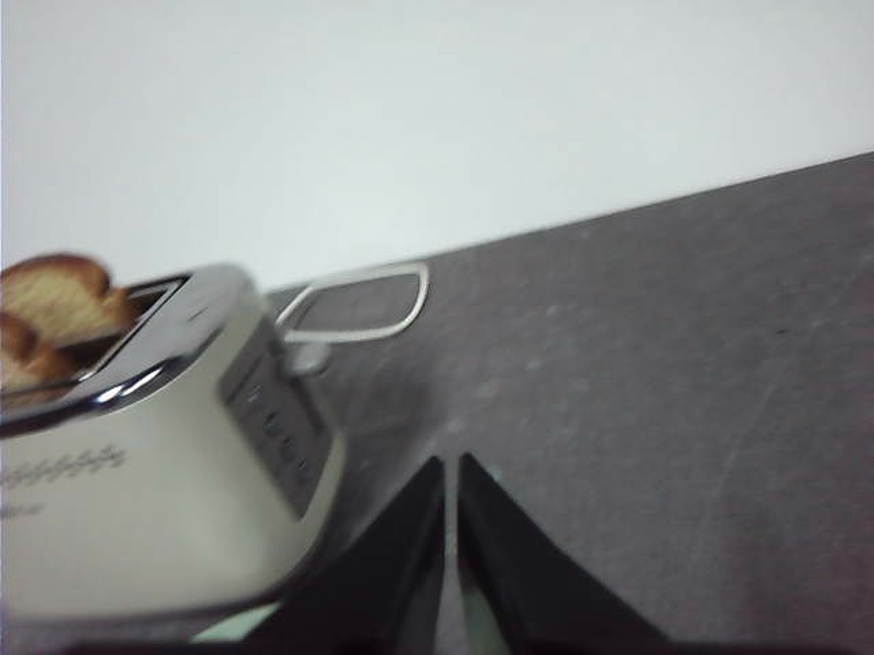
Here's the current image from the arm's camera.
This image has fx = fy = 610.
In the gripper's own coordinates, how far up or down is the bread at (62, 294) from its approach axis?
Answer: Down by 4.7cm
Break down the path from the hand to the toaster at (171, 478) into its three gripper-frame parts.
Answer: Left by 14.4cm, down by 11.8cm, forward by 16.7cm
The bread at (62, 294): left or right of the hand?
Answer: Left
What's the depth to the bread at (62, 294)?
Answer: 37.9cm
